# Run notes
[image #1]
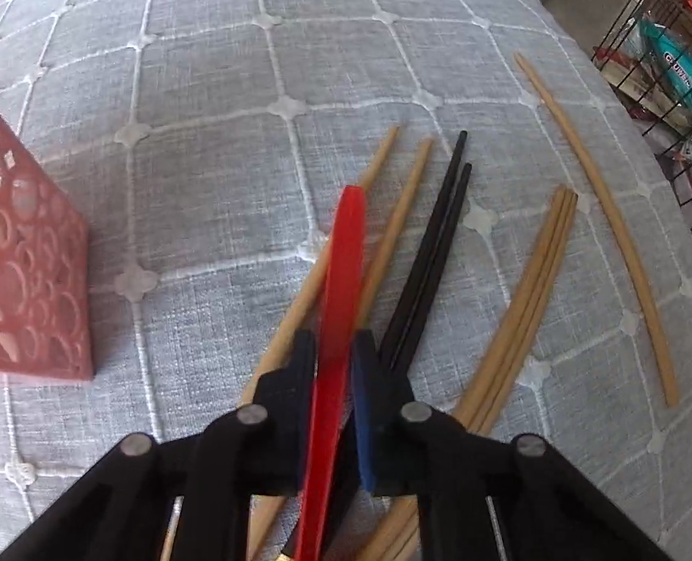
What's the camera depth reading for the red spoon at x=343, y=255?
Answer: 132mm.
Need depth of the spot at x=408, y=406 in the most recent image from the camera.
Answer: 81mm.
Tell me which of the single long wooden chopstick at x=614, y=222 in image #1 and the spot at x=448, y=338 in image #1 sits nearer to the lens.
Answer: The spot at x=448, y=338 in image #1.
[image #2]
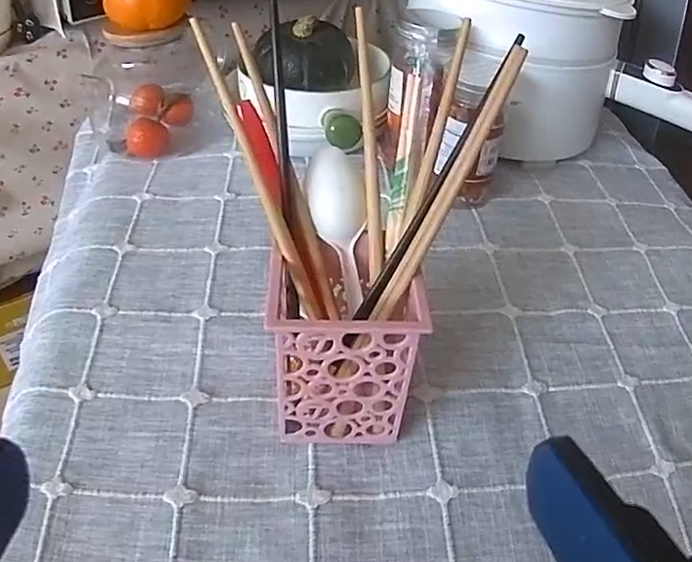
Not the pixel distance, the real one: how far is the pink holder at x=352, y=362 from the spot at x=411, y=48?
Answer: 290mm.
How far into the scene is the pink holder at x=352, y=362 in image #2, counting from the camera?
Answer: 287mm.
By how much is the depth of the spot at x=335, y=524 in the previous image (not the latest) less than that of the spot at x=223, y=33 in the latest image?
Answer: 551mm.
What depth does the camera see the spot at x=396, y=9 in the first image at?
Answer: 190mm.
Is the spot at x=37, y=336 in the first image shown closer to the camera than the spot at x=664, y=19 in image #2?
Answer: Yes.
